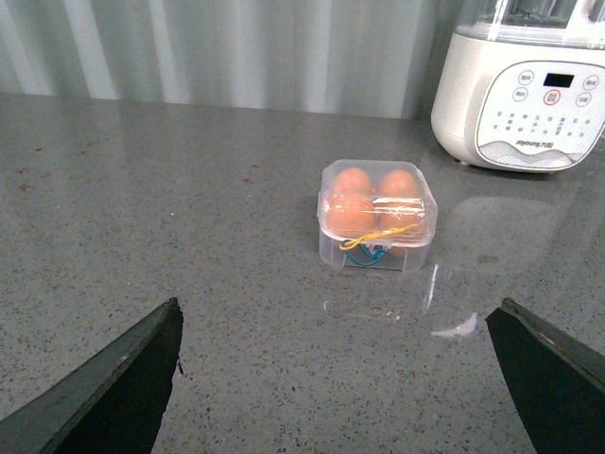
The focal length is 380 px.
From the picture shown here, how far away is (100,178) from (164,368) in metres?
0.444

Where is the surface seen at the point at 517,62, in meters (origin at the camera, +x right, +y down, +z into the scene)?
(0.253, -0.199, 0.438)

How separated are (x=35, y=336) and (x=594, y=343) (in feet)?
1.284

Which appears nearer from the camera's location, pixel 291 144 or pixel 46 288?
pixel 46 288

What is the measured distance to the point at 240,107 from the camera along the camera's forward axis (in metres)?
0.771

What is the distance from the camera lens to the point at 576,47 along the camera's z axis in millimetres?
425

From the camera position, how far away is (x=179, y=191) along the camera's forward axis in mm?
441

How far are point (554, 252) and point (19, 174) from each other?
61.1 cm

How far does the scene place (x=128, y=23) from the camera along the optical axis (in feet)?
2.309

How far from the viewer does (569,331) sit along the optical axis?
278 mm

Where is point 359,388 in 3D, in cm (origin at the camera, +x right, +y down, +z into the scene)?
(3.5, 9.5, 23.1)

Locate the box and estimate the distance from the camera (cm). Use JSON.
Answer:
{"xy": [379, 216], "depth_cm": 30.7}

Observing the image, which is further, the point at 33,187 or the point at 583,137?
the point at 583,137

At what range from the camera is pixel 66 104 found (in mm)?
738

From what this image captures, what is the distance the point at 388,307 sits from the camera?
0.960 ft

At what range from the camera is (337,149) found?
582mm

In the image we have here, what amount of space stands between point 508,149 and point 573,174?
5.36 inches

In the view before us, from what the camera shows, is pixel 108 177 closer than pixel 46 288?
No
